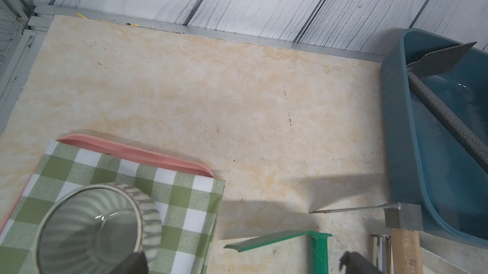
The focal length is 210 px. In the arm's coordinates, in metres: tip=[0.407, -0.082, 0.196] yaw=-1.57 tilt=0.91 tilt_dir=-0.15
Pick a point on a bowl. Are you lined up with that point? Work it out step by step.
Bowl: at (102, 224)
Spot straight below the gripper: (211, 247)
Offset right in the image ≈ -0.129 m
Offset up in the image ≈ 0.024 m
Image right, in the arm's axes = (cos(yaw), sin(yaw)) = (cos(-1.57), sin(-1.57)) = (0.001, -1.000)
Image up, in the arm's axes = (-sin(yaw), cos(yaw)) = (1.000, 0.001)
Move = offset right × image right + offset up × image up = -0.129 × (0.001, -1.000) + 0.024 × (1.000, 0.001) = (0.024, 0.129) m
Goal = tip + move = (0.407, -0.082) + (0.024, 0.129) = (0.431, 0.047) m
Distance to move = √(0.024² + 0.129²) = 0.131 m
Lined up (within 0.02 m)? 0.131 ≥ 0.02, so no
